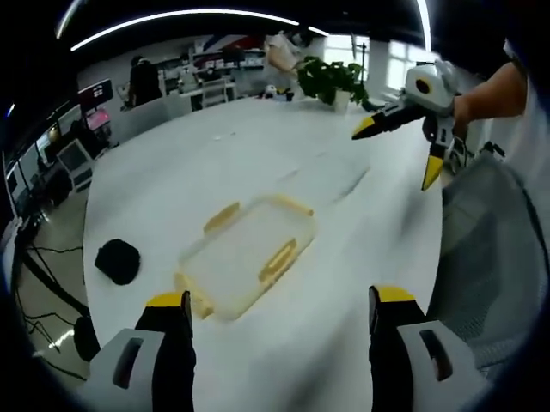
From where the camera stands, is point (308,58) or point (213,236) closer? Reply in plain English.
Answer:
Of the two, point (308,58) and point (213,236), the one nearest the camera is point (213,236).
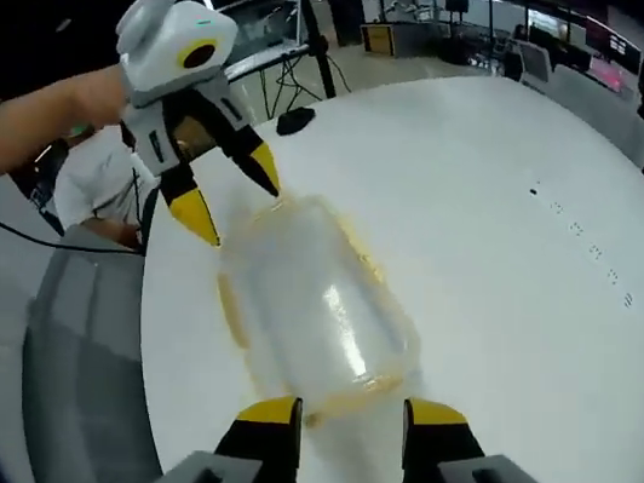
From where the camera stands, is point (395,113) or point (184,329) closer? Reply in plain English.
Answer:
Of the two, point (395,113) and point (184,329), the one nearest the camera is point (184,329).
